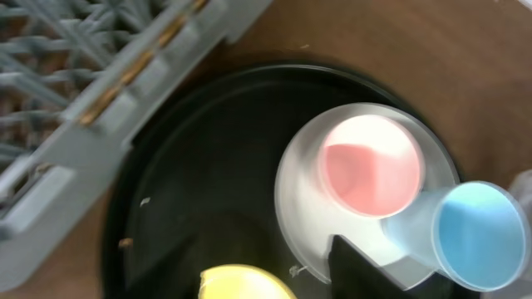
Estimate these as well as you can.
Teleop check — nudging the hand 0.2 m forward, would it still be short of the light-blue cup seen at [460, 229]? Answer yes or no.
No
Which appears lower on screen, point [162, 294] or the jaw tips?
Point [162, 294]
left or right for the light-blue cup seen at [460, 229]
right
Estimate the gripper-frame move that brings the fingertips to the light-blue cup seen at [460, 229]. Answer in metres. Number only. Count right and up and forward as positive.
(0.181, -0.098, 0.122)
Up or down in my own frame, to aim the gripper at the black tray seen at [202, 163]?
down
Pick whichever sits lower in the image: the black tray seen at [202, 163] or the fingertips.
The fingertips
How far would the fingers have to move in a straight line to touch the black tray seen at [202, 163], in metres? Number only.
0.193
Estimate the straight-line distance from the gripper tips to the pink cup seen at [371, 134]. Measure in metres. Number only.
0.154
